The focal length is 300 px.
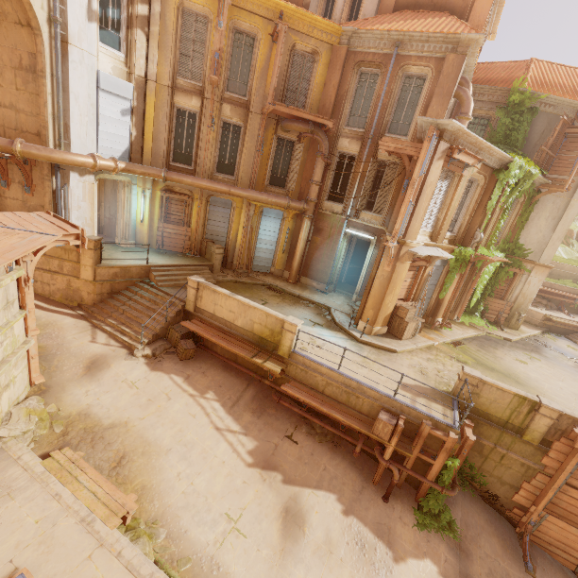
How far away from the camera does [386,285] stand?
13222 millimetres

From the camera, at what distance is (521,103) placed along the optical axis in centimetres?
1613

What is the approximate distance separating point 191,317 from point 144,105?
33.6ft

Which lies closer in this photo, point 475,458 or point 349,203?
point 475,458

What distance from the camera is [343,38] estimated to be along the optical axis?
14876 millimetres

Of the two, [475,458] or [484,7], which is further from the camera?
[484,7]

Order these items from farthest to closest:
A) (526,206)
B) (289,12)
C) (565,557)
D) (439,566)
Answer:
1. (526,206)
2. (289,12)
3. (565,557)
4. (439,566)

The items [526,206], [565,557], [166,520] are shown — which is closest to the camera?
[166,520]

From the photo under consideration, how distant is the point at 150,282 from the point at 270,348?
6.80 meters

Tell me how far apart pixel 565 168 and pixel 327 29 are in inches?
580

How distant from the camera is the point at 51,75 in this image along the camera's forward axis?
11232 mm

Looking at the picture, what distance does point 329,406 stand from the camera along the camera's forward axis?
10573 mm

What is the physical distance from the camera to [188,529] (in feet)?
25.1

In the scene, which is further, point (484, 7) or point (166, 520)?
point (484, 7)

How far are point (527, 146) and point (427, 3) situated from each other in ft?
30.6

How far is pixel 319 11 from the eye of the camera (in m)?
18.0

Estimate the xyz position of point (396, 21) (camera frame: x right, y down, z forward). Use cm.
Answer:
(516, -1289, 1470)

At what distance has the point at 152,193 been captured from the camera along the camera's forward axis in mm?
15876

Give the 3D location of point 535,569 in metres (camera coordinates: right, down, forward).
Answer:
(7.84, 8.94, 9.45)

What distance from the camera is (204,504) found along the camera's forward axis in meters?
8.29

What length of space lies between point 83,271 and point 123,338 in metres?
3.53

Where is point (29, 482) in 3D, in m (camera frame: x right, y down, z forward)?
(-6.15, 4.59, 7.16)

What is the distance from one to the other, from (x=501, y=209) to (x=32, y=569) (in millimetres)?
22181
